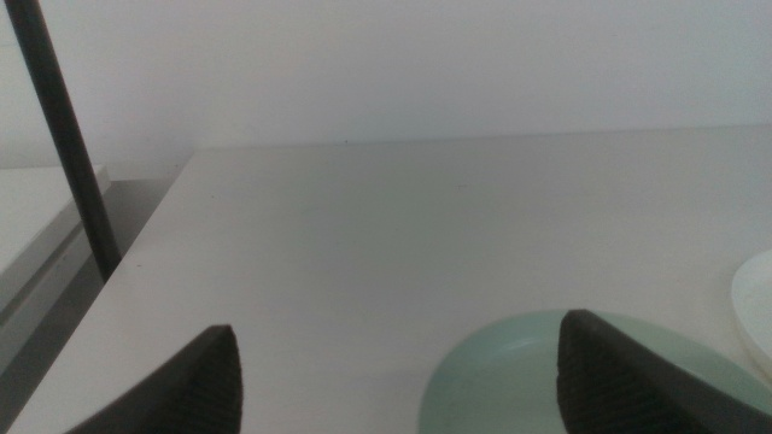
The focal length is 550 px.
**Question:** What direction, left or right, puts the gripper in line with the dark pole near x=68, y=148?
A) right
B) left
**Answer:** B

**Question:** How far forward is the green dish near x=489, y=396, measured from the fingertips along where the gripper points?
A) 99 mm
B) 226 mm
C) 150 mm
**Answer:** C

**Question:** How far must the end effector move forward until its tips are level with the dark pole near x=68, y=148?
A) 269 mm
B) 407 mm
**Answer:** A

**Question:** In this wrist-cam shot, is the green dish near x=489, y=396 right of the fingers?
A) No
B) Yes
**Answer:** B

